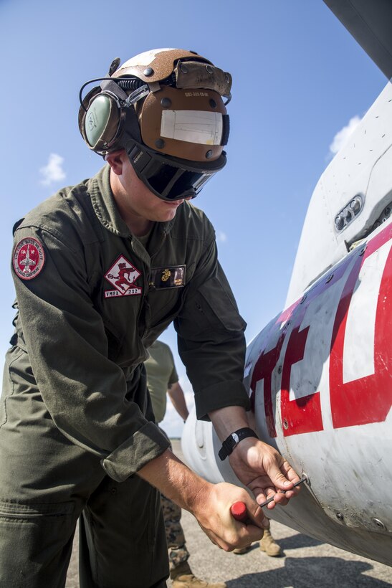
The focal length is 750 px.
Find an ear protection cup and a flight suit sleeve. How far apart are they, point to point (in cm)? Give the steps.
Ear protection cup: at (100, 120), depth ≈ 141.6 cm
Flight suit sleeve: at (79, 361), depth ≈ 131.4 cm
Offset in the image plane ≈ 44.6 cm
Depth offset = 141.6 - 131.4 = 10.2 cm
Straight-line distance = √(offset in the image plane² + depth offset²) = √(44.6² + 10.2²) = 45.8 cm
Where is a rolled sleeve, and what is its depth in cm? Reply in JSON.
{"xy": [135, 452], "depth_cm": 127.7}
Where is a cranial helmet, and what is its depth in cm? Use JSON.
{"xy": [162, 119], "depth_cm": 135.5}
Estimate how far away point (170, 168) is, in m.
1.373
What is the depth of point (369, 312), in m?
1.133
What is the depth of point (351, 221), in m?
1.569
